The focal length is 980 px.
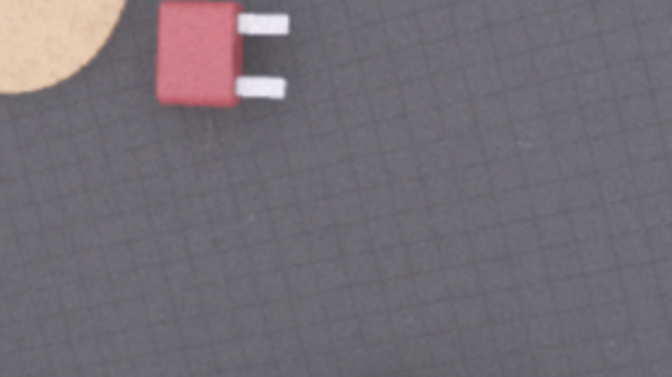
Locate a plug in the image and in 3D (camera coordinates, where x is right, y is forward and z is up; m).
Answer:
(210, 54), at (-0.044, 0.336, 0.047)

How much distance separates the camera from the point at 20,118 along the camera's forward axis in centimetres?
36.5

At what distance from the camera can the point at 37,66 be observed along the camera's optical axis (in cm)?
35.7

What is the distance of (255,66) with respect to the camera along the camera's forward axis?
353 mm

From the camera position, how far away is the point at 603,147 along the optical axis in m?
0.345

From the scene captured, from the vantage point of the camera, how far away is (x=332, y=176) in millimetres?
356
